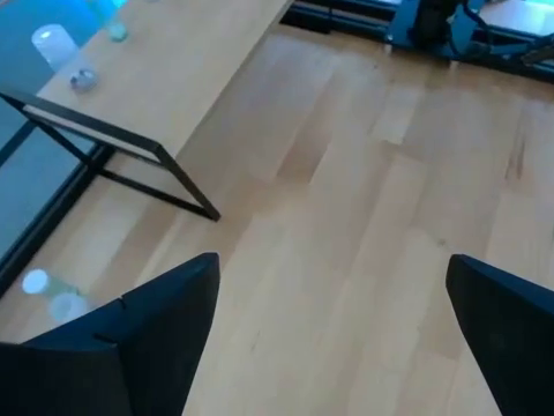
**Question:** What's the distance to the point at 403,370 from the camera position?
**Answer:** ~38.2 cm

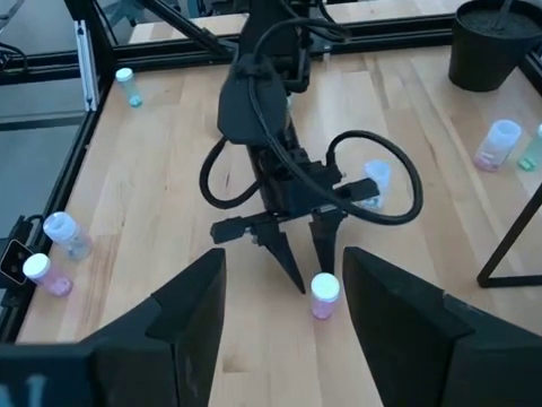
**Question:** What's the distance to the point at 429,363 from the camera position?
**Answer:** ~6.6 cm

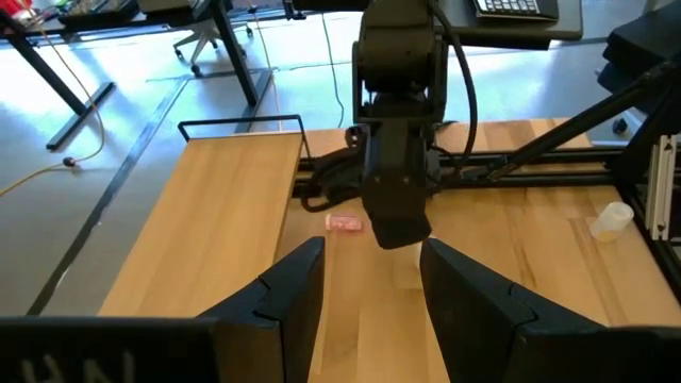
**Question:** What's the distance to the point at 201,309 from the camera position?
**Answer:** ~38.0 cm

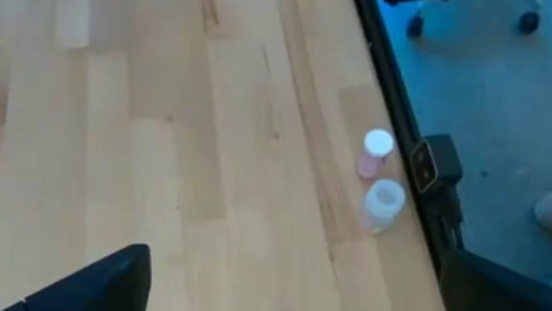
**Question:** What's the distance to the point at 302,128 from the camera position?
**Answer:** ~52.7 cm

